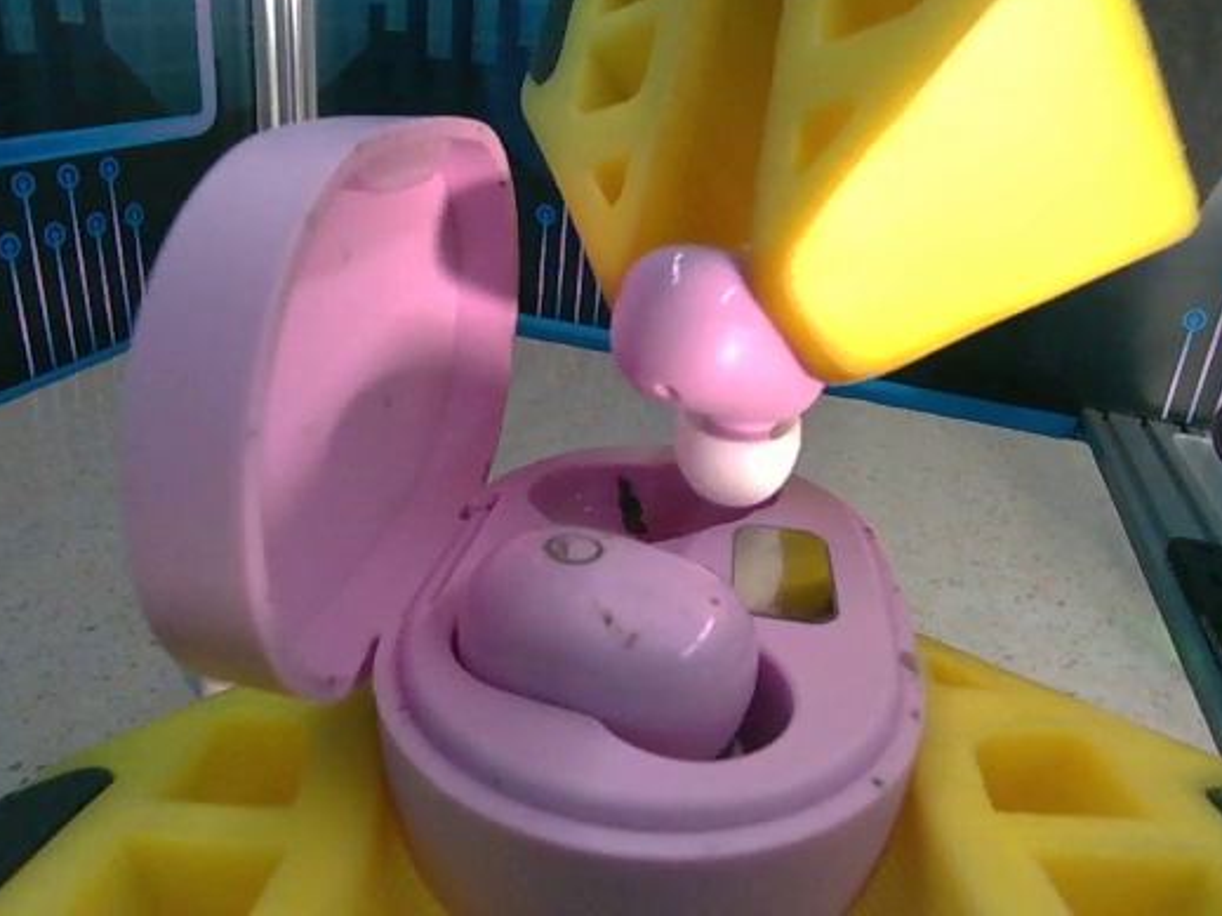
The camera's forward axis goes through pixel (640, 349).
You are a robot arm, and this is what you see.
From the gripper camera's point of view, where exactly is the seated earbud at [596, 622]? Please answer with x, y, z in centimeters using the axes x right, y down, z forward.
(-0.3, 1.7, 5.8)
